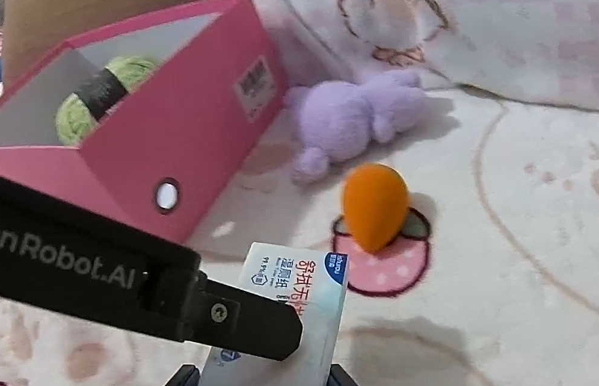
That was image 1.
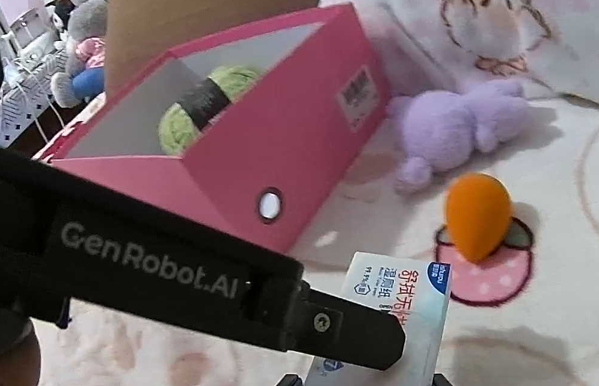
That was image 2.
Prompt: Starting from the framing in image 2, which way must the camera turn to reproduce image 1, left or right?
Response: right

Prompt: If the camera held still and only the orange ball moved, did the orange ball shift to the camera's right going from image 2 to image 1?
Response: no

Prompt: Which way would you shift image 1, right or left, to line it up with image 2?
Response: right

